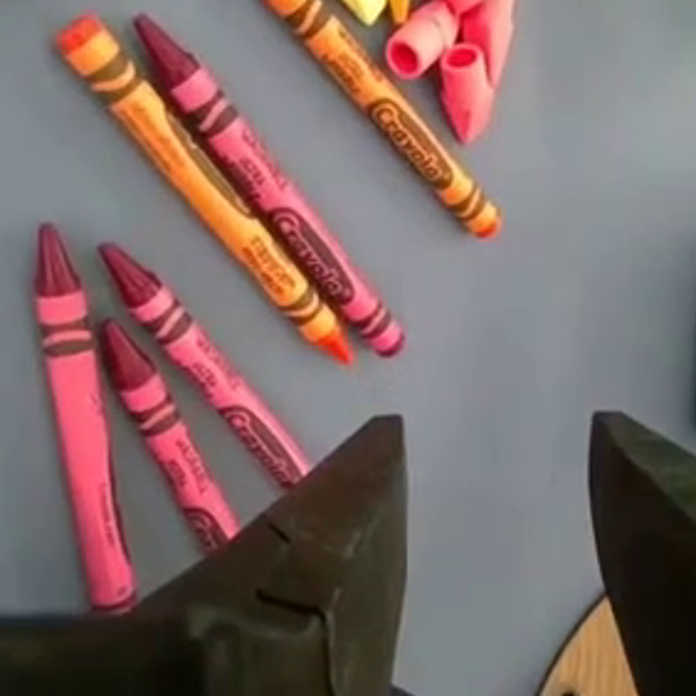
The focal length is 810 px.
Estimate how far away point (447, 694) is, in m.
0.245
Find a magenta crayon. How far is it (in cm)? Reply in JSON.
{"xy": [62, 299], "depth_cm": 14.5}
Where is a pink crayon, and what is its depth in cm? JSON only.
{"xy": [188, 82], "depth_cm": 15.1}
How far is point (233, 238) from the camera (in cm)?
16.4
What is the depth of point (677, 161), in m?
0.256
